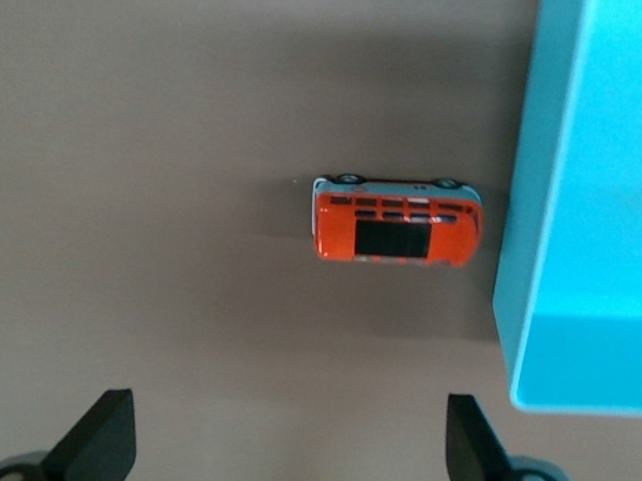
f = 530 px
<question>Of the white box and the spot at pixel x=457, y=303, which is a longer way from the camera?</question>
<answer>I don't see any white box in this image.</answer>
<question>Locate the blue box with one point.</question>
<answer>x=534, y=226</answer>
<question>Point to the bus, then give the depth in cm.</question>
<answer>x=396, y=221, 35 centimeters</answer>
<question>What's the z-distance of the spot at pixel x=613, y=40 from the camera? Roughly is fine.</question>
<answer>34 centimeters.</answer>
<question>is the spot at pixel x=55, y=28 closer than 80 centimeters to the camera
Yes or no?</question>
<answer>Yes.</answer>
